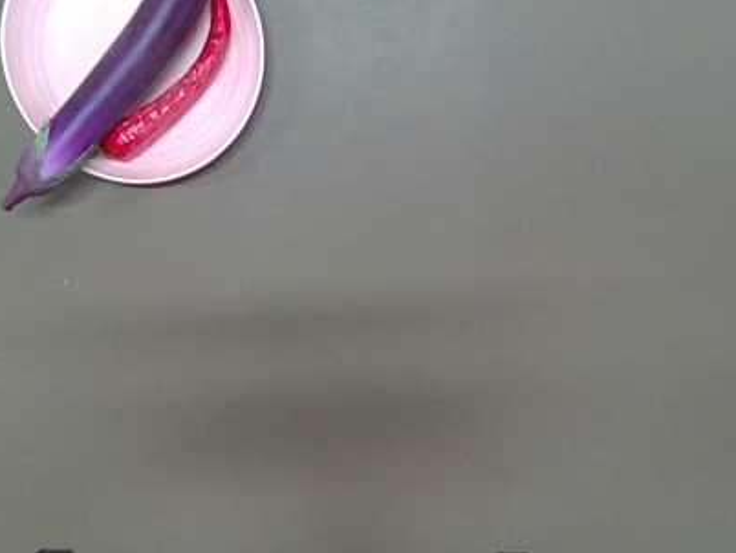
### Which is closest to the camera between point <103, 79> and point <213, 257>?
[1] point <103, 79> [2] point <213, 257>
[1] point <103, 79>

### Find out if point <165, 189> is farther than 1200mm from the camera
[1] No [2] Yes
[1] No

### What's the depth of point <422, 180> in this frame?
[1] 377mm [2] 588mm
[2] 588mm

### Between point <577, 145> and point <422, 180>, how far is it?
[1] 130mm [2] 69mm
[1] 130mm

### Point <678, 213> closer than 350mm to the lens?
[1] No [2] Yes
[1] No

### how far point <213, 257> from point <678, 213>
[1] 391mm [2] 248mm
[1] 391mm

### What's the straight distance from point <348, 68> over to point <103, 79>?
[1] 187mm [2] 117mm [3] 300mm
[1] 187mm

